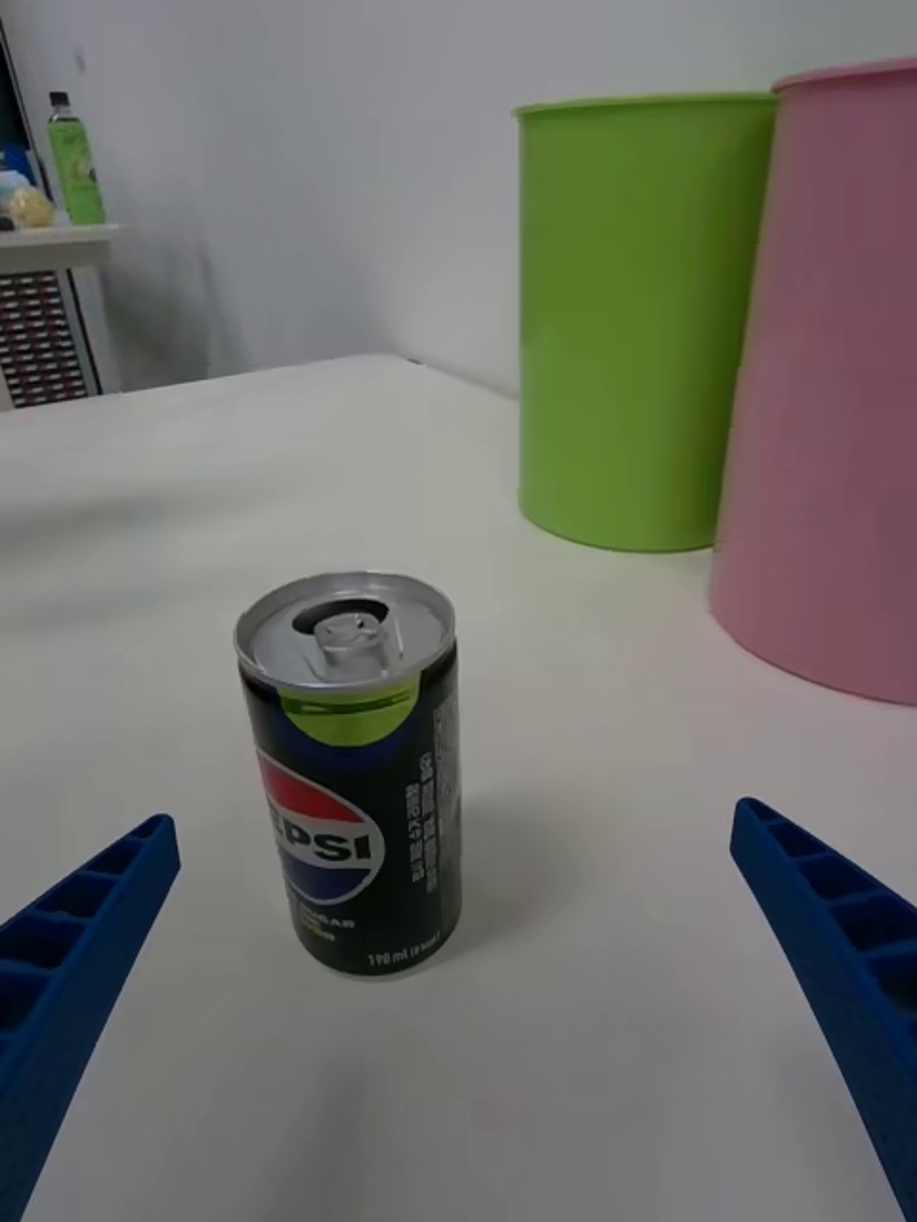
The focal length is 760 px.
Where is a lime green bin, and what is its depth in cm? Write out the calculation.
Location: (639, 252)
Edges: (645, 98), (647, 551)
Span in the image = sqrt((647 - 645)^2 + (551 - 98)^2) = 453 px
Actual span: about 22.0 cm
Depth = focal length * actual span / span in the image = 760 * 22.0 / 453 = 36.9 cm
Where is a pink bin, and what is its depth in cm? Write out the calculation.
Location: (816, 545)
Edges: (813, 73), (813, 680)
Span in the image = 680 - 73 = 607 px
Actual span: about 22.4 cm
Depth = focal length * actual span / span in the image = 760 * 22.4 / 607 = 28.0 cm
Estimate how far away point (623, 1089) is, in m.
0.183
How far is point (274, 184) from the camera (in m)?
1.017
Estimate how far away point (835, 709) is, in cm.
30.9
